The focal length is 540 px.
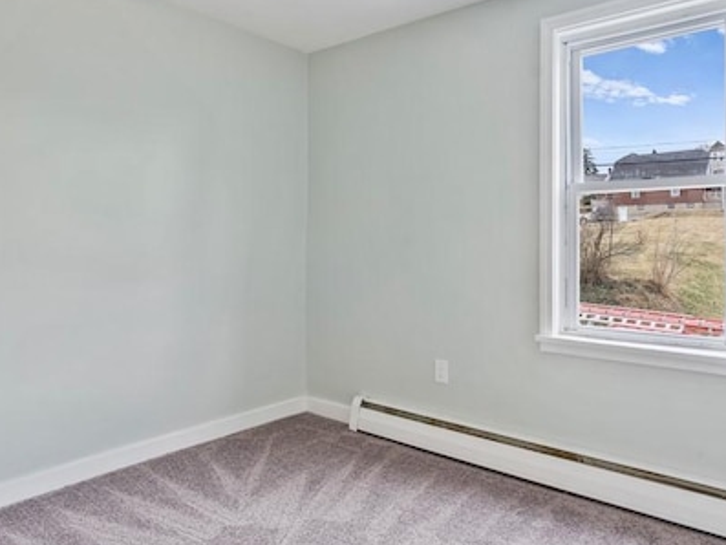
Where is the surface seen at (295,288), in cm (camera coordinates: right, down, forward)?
(-42, 9, 349)

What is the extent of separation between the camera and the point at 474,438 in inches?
105

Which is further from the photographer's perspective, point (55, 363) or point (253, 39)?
point (253, 39)

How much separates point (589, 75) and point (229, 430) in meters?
2.67

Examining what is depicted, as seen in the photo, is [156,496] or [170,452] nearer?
[156,496]

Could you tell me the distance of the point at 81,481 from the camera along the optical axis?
2.57 m

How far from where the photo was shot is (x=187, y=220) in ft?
9.59

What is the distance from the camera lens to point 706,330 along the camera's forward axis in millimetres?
2124

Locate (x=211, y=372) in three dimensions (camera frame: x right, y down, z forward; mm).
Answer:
(-830, 547, 3073)

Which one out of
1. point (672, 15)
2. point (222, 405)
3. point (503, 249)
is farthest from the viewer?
point (222, 405)

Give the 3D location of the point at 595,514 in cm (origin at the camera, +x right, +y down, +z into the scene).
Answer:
(95, 99, 217)

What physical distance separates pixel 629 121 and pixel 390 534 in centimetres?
200

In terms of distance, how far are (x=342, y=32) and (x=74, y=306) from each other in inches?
79.7

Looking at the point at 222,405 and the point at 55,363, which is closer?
the point at 55,363

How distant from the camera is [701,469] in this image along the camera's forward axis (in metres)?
2.08

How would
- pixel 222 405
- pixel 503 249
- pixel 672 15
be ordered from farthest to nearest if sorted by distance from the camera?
pixel 222 405
pixel 503 249
pixel 672 15

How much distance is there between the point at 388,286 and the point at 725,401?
1722 millimetres

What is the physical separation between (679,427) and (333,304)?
1.99m

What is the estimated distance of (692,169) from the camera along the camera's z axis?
2.13 meters

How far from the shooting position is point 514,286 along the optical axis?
260 cm

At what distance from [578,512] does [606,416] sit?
1.39ft

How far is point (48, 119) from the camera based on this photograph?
241 cm

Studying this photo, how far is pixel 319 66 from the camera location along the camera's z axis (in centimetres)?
342
